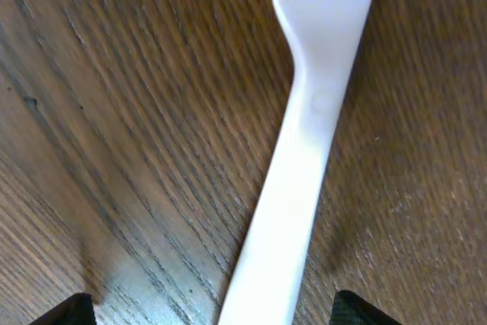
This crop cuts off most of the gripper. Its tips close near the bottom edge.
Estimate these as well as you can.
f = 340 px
1. How far would my fingertips travel in a straight line to get to the white plastic utensil handle at <299, 189>?
4.1 centimeters, roughly.
